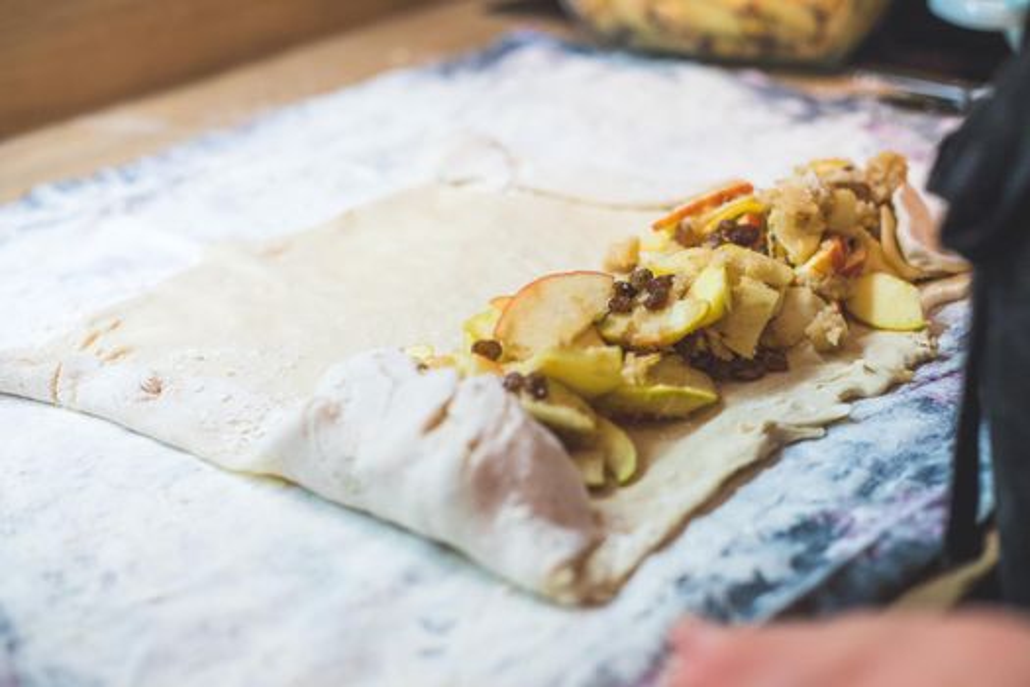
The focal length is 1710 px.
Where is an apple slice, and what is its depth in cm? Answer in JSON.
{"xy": [552, 311], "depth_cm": 78.5}
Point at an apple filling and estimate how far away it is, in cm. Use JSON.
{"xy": [697, 307], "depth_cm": 77.7}
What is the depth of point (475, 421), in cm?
70.5
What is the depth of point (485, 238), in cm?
95.7
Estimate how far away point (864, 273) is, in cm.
86.7
